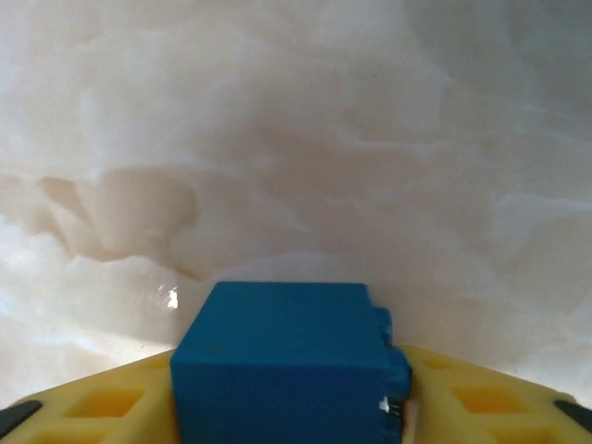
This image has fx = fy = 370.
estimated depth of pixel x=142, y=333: 10 cm
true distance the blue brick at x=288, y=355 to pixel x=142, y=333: 5 cm
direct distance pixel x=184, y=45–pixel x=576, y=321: 11 cm
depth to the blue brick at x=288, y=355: 7 cm
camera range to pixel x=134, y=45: 8 cm
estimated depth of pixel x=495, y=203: 8 cm
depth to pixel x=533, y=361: 9 cm
